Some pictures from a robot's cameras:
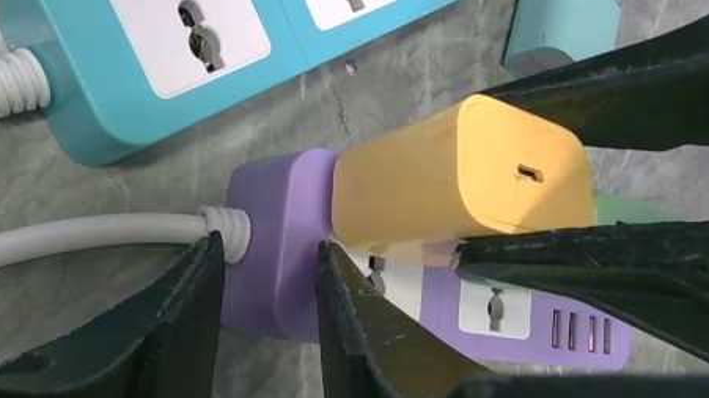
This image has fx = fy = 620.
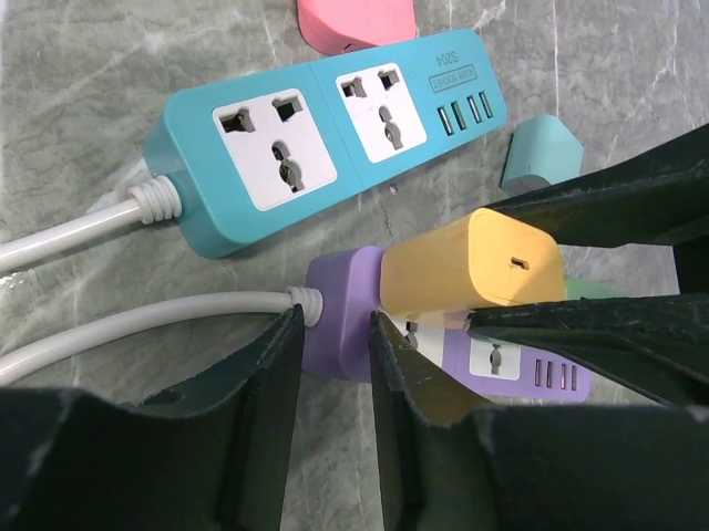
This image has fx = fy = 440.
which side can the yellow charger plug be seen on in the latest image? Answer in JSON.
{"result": "right"}
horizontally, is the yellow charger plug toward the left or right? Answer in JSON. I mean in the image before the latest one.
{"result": "right"}
